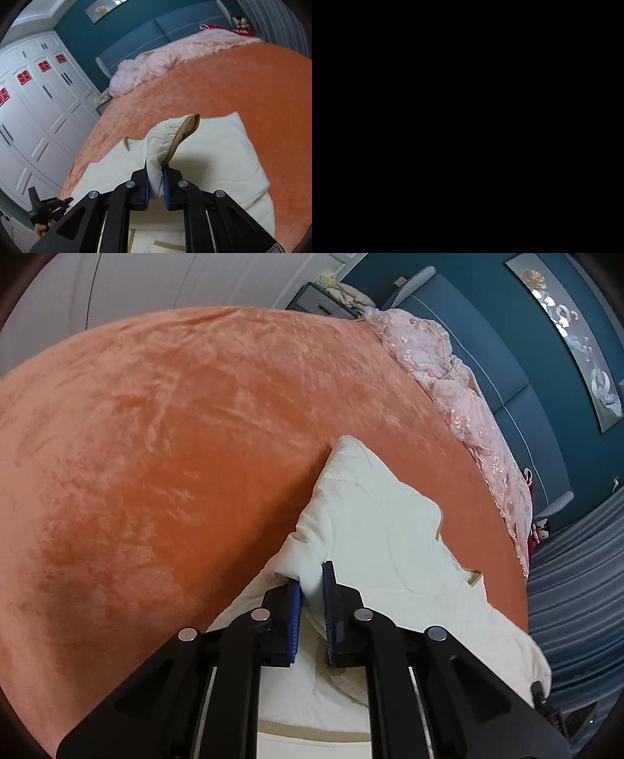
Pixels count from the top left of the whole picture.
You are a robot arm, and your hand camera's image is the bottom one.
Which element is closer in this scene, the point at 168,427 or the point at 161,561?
the point at 161,561

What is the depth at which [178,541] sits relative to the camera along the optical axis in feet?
0.473

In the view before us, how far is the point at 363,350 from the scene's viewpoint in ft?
1.993

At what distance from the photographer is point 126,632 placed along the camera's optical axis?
0.098m

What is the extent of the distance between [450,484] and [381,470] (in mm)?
381

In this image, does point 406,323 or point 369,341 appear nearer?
point 369,341

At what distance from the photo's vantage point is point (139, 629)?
10.4 centimetres

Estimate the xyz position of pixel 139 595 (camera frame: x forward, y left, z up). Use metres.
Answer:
(0.113, 0.107, -0.056)

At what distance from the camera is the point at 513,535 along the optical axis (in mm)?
983

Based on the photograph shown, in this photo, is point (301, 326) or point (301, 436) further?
point (301, 326)

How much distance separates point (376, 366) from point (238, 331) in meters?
0.467

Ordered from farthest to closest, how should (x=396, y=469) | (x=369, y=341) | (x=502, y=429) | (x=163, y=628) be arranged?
(x=502, y=429) > (x=369, y=341) > (x=396, y=469) > (x=163, y=628)

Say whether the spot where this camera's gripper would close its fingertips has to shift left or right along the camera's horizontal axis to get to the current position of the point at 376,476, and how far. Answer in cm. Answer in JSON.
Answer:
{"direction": "right", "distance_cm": 6.8}

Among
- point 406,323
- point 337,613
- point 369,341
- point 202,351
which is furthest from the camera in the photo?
point 406,323

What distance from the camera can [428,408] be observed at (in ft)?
2.531

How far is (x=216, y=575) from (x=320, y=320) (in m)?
0.692

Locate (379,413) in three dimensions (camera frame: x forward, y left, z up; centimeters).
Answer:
(43.2, -13.1, 18.0)

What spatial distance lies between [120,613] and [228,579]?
82 mm

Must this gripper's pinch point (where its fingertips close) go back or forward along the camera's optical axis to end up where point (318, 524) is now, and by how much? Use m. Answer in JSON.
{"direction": "forward", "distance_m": 0.023}

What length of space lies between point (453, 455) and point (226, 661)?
84.7cm

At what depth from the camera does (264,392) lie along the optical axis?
25.7cm

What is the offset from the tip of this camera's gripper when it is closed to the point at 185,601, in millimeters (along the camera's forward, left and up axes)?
(1, 82, -28)

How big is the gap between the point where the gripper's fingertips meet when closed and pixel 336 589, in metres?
0.034

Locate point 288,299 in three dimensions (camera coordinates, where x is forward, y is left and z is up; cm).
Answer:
(110.0, 14.5, 130.9)

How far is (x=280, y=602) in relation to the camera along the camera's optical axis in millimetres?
91

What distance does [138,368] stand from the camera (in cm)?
16.2

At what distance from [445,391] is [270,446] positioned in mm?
997
